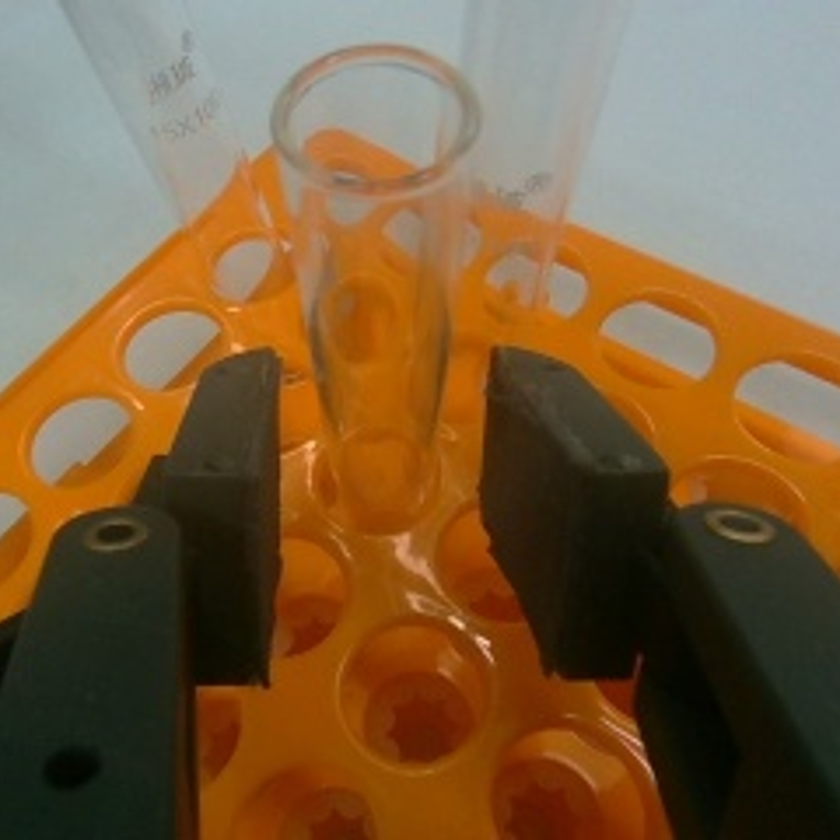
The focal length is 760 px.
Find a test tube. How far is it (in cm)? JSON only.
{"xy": [166, 78], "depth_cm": 10.1}
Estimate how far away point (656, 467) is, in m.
0.070
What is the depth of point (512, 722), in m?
0.095
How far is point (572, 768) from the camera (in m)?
0.093
